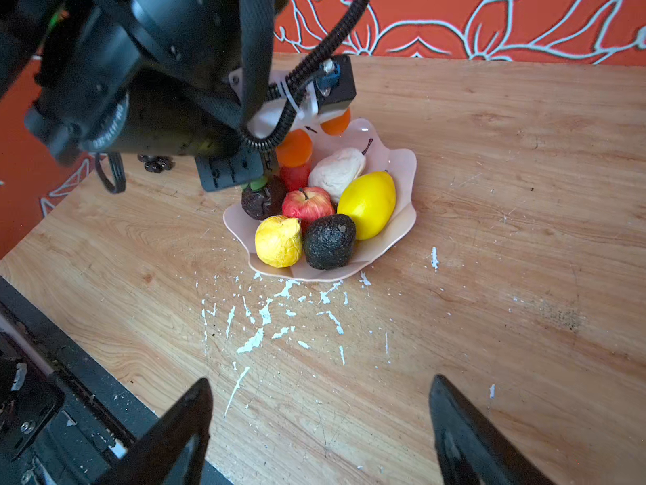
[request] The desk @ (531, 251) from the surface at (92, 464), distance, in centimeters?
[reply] 55.5 cm
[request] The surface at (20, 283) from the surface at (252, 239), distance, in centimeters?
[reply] 46.1 cm
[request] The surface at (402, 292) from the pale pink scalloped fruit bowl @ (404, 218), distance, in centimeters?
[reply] 8.4 cm
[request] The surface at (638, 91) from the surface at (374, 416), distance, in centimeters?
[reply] 57.2 cm
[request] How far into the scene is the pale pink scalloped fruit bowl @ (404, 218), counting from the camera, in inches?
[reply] 12.3 in
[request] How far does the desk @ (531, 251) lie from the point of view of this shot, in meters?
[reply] 0.322 m
